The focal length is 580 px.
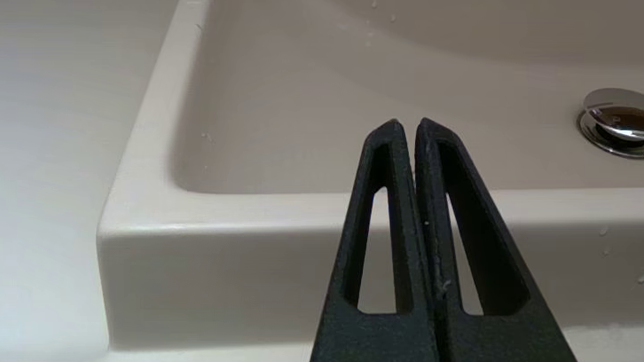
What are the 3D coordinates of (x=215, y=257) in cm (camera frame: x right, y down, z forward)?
(-3.3, 2.4, 18.4)

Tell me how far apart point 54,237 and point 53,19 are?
7.96 inches

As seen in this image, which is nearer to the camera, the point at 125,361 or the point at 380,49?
the point at 125,361

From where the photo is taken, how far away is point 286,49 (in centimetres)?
39.4

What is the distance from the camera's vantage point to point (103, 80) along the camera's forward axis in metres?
0.34

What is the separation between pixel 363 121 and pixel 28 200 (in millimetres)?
198

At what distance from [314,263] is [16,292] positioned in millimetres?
130

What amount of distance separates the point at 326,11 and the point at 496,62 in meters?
0.15

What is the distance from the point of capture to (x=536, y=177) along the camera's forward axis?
0.37 metres

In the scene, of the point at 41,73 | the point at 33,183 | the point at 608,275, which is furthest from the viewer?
the point at 41,73

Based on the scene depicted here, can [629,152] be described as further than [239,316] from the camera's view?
Yes

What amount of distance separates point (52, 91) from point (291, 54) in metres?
0.15

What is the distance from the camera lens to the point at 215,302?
19.6 centimetres

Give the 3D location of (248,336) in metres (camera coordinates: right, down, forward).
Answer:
(-0.026, 0.055, 0.207)

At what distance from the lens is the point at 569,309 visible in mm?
203

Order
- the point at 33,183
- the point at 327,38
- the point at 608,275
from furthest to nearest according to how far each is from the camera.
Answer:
the point at 327,38
the point at 33,183
the point at 608,275

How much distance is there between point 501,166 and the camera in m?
0.38

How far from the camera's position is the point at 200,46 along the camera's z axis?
25.9cm

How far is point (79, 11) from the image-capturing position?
404 millimetres

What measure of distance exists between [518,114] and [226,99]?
0.25 meters

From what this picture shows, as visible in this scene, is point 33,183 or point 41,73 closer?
point 33,183

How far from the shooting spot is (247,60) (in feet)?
1.10

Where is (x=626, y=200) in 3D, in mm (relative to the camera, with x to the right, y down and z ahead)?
(100, 7, 184)
